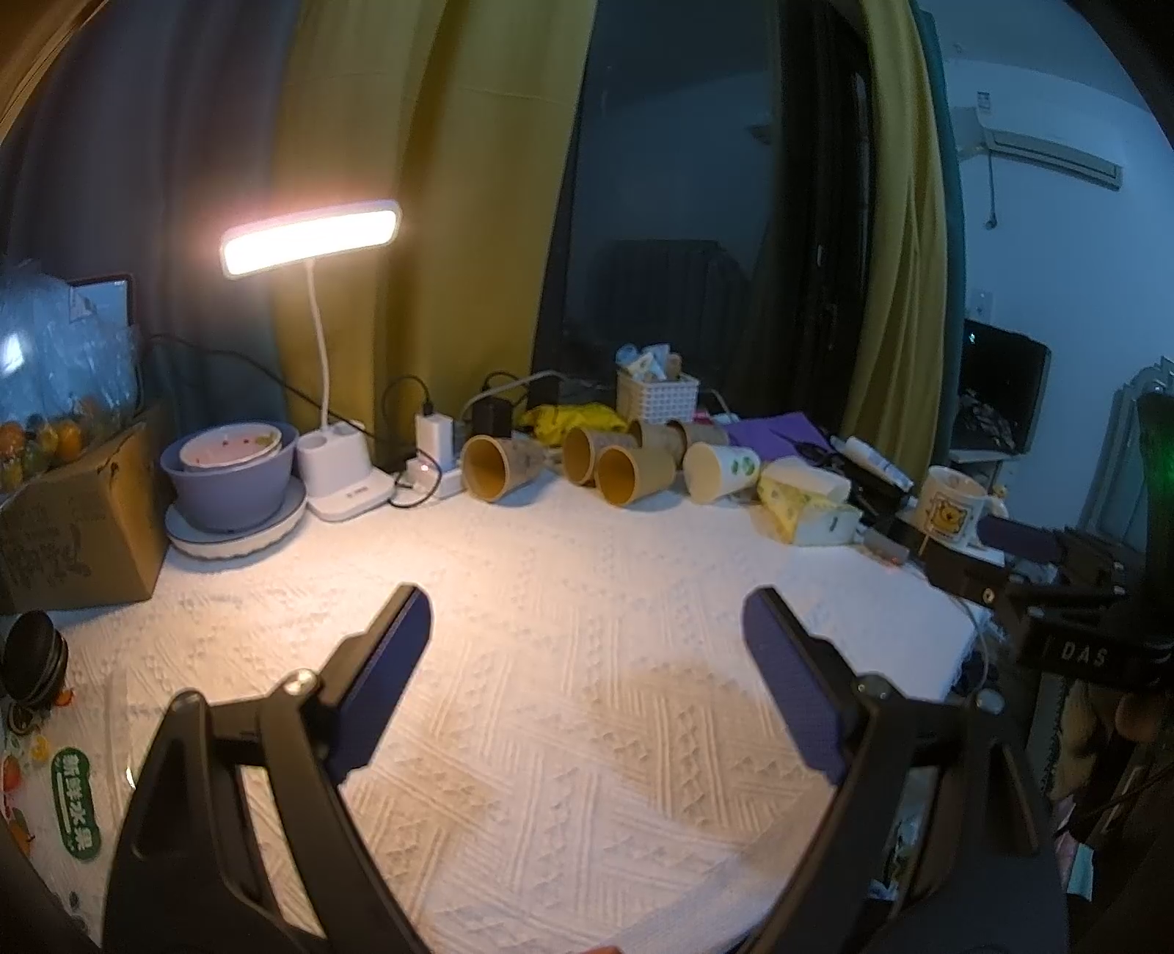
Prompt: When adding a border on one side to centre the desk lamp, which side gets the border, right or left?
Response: Left

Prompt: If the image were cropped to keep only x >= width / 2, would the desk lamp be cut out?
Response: Yes

